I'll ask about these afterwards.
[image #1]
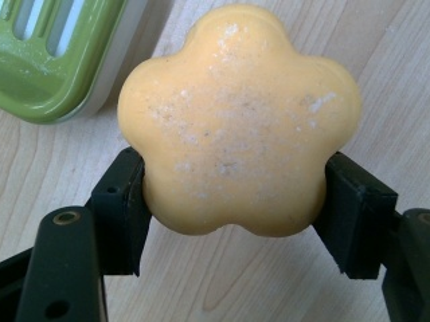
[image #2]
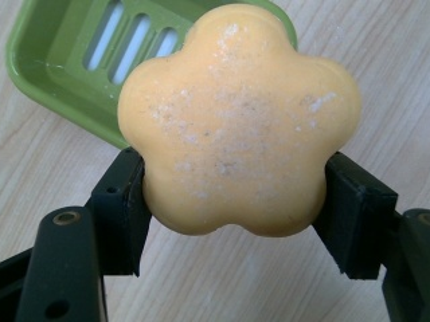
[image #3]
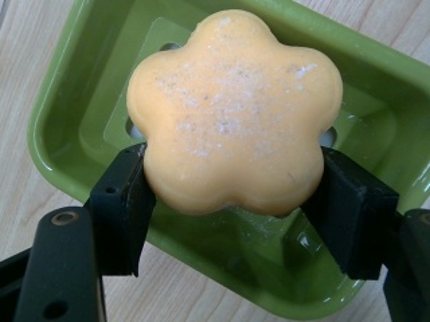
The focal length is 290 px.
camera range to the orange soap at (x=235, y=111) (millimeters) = 71
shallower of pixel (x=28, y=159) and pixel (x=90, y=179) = pixel (x=90, y=179)
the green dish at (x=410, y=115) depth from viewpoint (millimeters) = 96
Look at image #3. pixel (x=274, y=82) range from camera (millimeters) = 71
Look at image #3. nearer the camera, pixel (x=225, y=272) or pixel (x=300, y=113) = pixel (x=300, y=113)
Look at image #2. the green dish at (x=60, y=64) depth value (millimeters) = 148
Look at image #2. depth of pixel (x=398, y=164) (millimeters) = 168
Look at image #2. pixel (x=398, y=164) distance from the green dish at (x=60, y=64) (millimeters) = 193
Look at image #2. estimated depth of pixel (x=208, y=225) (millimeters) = 79
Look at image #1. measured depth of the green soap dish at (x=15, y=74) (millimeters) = 112
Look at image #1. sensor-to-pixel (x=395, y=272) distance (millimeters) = 70
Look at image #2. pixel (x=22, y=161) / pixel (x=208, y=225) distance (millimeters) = 160
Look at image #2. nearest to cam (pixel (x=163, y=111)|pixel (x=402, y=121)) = pixel (x=163, y=111)
